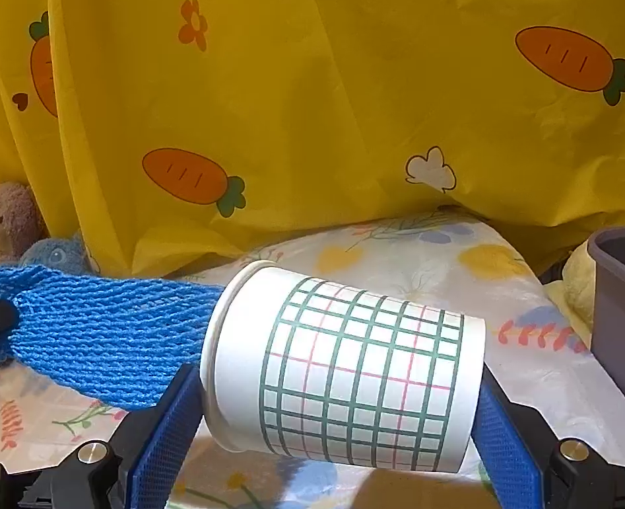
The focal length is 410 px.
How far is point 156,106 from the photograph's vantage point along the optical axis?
54.6 cm

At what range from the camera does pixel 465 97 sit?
1.485 ft

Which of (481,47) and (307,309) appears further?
(481,47)

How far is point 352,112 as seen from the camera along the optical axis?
42.6 cm

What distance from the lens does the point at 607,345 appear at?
0.23m

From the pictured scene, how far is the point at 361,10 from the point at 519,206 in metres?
0.31

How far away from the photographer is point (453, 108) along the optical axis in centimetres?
45.0

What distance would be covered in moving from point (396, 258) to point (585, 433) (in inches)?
11.22

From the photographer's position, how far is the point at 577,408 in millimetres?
205

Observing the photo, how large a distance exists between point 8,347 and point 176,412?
7.14 inches

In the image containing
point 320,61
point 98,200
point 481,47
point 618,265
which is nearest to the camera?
point 618,265

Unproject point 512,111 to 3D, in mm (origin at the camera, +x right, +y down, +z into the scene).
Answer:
(254, -186, 456)

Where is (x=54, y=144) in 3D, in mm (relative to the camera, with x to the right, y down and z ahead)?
(-424, -182, 556)

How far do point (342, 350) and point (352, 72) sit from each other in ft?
1.22

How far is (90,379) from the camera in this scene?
18.4 cm

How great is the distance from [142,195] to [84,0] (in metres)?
0.32

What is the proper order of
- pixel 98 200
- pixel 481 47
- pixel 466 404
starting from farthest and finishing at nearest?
pixel 98 200 > pixel 481 47 > pixel 466 404

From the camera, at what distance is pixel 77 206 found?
20.72 inches

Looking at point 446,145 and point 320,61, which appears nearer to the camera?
point 320,61

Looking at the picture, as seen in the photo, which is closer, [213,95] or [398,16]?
[398,16]

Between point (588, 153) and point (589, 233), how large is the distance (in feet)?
0.36

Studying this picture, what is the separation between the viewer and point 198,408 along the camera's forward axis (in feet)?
0.36

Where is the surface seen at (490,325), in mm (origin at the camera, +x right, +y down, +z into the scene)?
(148, 59, 315)
